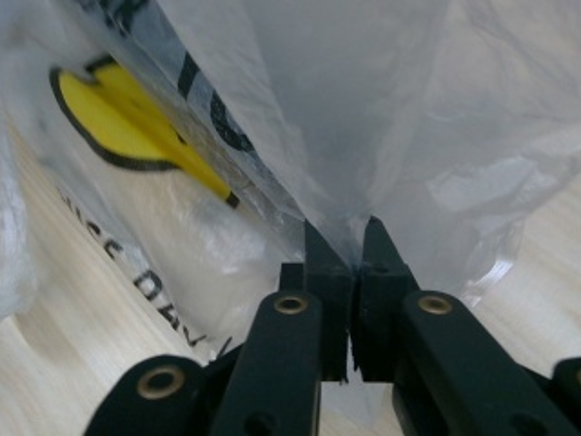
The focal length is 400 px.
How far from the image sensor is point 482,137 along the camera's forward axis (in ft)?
0.633

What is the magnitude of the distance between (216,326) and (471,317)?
125 mm

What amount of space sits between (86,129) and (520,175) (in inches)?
8.48

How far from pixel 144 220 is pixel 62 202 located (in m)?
0.050

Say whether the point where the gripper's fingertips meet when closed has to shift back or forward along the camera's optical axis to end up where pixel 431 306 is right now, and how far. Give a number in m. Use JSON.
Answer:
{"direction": "back", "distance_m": 0.041}

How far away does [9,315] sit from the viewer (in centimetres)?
18.3

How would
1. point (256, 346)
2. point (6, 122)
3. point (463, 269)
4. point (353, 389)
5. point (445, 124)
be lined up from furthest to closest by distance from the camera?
point (6, 122), point (445, 124), point (463, 269), point (353, 389), point (256, 346)

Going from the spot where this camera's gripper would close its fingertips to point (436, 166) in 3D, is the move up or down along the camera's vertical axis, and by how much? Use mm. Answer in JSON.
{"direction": "up", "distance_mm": 31}

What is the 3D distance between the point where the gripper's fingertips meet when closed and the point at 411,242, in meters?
0.073

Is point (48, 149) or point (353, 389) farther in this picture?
point (48, 149)

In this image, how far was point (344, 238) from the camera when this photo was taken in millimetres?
96

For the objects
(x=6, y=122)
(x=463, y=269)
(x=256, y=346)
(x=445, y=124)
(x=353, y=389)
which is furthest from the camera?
(x=6, y=122)

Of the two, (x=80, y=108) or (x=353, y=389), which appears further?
(x=80, y=108)

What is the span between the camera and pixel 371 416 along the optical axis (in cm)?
14.2

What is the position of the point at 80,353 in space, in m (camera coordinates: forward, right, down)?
(0.173, -0.090, 0.058)

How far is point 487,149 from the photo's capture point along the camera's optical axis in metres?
0.190

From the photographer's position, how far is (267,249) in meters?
0.176

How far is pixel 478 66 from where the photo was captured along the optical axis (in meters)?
0.207

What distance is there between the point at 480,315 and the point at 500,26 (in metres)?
0.159

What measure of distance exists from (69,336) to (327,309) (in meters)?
0.146

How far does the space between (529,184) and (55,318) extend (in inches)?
8.88

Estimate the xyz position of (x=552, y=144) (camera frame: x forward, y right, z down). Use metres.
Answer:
(0.188, 0.129, -0.036)

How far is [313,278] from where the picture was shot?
7.9 centimetres

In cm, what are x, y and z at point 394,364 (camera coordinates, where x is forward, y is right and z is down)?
(7.6, 2.0, 2.8)

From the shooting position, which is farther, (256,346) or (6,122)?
(6,122)

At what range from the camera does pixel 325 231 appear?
0.102 meters

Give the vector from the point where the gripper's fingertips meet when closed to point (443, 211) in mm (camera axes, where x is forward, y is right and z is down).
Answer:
(65, 57, -9)
